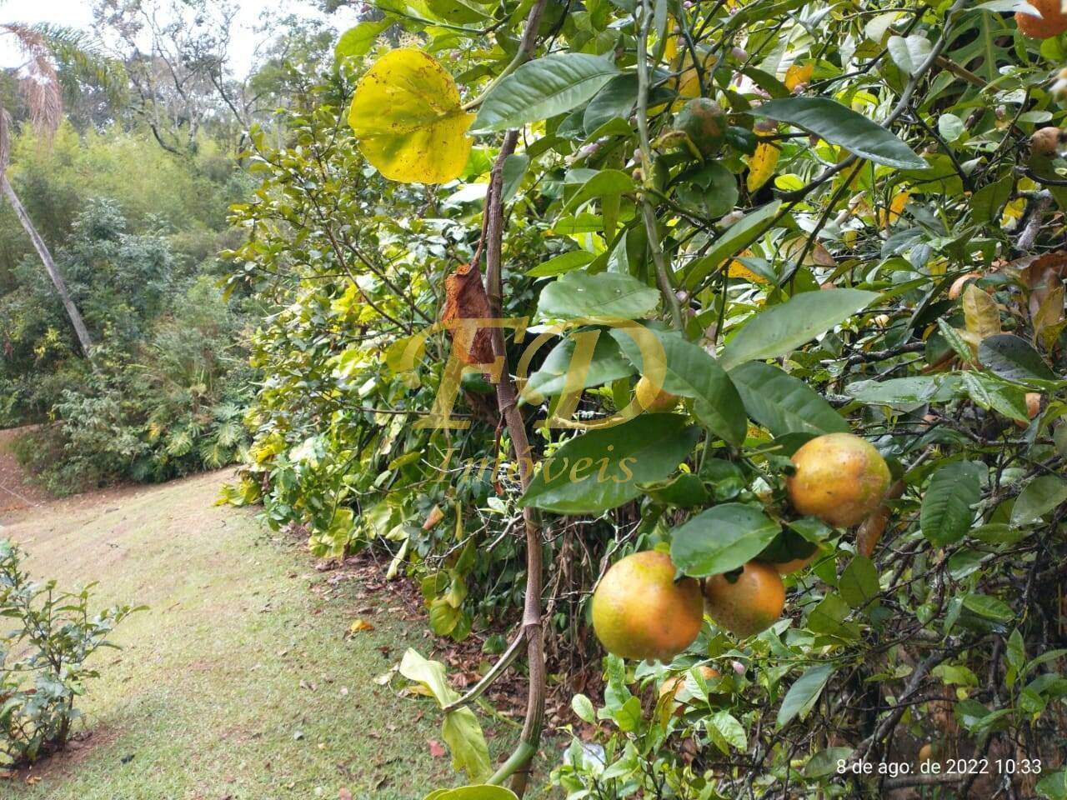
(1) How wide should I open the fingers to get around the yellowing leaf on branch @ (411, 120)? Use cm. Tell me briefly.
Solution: Width-wise, the yellowing leaf on branch @ (411, 120) comes in at 9.0 centimetres.
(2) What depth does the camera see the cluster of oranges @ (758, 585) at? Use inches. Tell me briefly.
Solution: Relative to the camera, the cluster of oranges @ (758, 585) sits at a depth of 18.6 inches.
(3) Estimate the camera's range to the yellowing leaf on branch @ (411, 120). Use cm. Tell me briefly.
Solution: From the lens, the yellowing leaf on branch @ (411, 120) is about 69.5 centimetres away.
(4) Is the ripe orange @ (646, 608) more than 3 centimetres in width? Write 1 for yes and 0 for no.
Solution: 1
